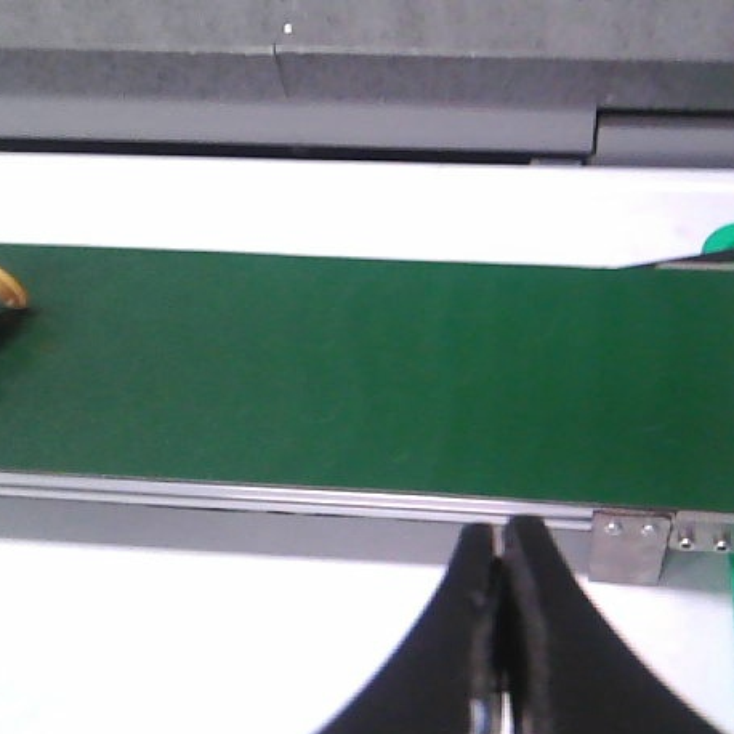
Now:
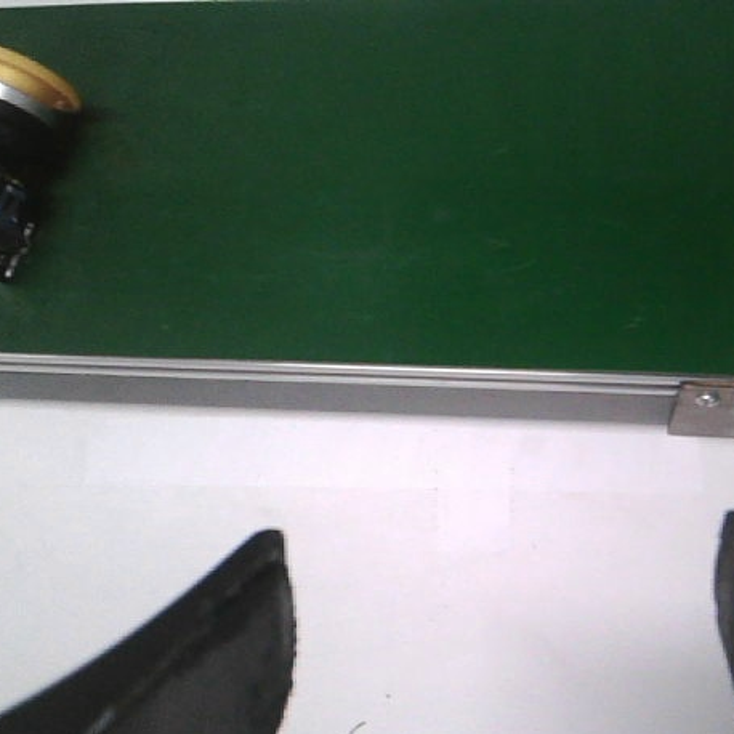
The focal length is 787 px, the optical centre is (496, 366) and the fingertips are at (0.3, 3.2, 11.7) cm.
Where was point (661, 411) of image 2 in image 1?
[581, 551]
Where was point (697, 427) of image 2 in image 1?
[610, 570]
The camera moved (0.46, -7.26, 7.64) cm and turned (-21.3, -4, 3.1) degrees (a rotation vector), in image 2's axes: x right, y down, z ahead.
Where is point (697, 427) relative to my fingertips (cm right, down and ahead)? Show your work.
Match in image 1: (610, 570)
Lens distortion: small
Corrected for the turn = (610, 570) rotated by (21.3, 4, -3.1) degrees = (667, 265)
Parallax in y = 265 - 427 = -162 px
Pixels from centre = 265 - 366 = -101 px
Depth = (focal length * move down - pixels from centre * move ahead) / parallax = (787 * (-7.26) - (-101) * 7.64) / (-162) = (-5713.62 - (-771.64)) / (-162) = -4941.98 / (-162) = 30.5 cm
Right of the camera = (x - centre x) * depth / focal length = (697 - 496) * 30.5 / 787 = 7.8 cm
Down from the camera = (y - centre y) * depth / focal length = (427 - 366) * 30.5 / 787 = 2.4 cm
From the fingertips = (right, down, depth) - fingertips = (7.8, 2.4, 30.5) - (0.3, 3.2, 11.7) = (7.5, -0.8, 18.8) cm
Between the fingers? no
